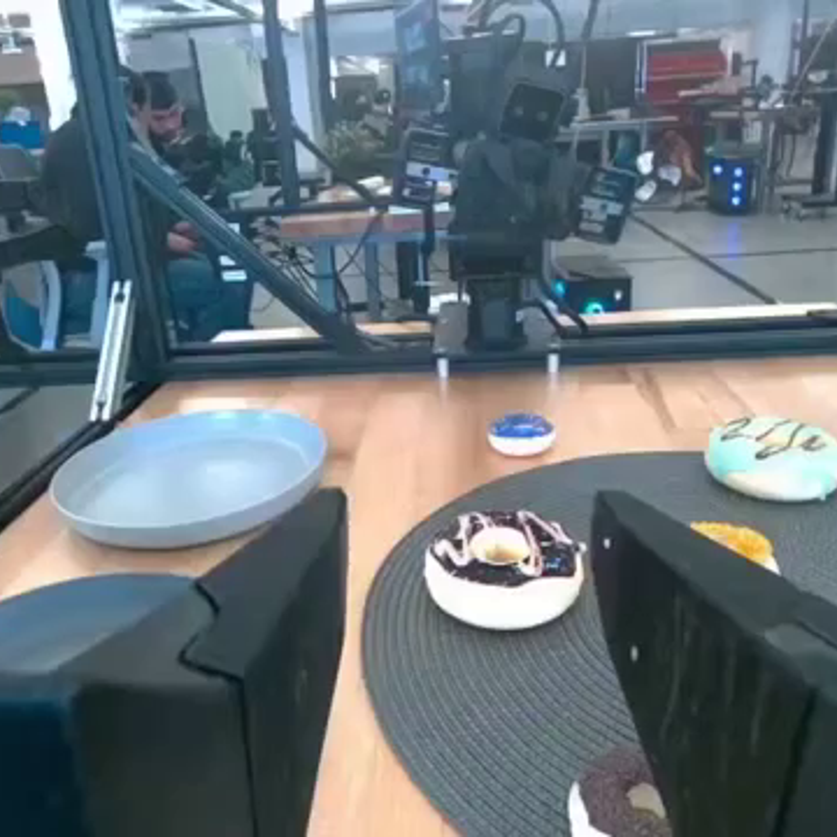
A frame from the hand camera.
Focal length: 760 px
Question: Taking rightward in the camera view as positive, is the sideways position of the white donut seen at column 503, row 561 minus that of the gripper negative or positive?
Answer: Positive.

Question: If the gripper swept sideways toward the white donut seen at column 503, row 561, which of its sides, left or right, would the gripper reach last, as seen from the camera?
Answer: Right.

